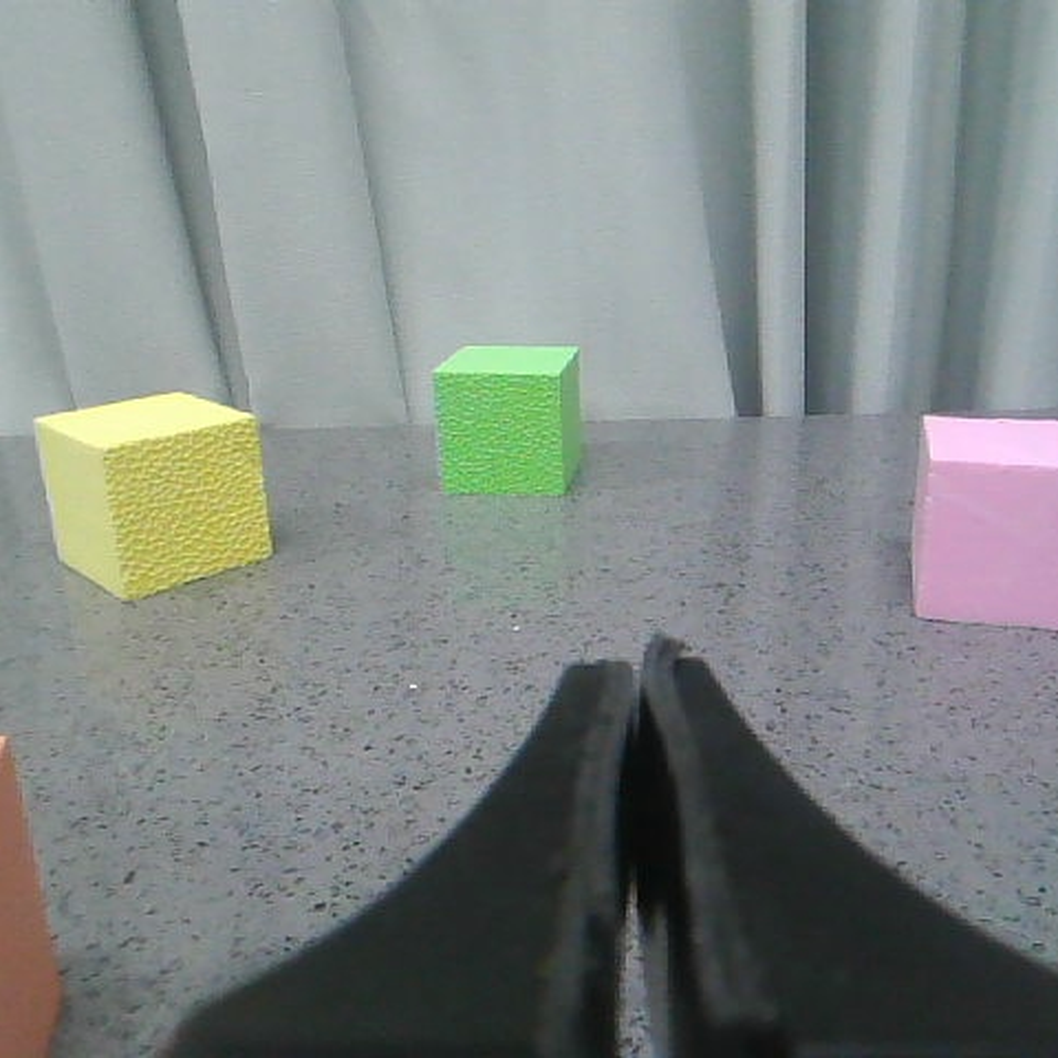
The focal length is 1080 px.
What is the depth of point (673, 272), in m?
0.632
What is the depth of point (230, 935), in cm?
23.7
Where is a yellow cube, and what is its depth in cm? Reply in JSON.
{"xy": [155, 486], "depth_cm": 40.2}
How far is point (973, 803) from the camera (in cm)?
28.1
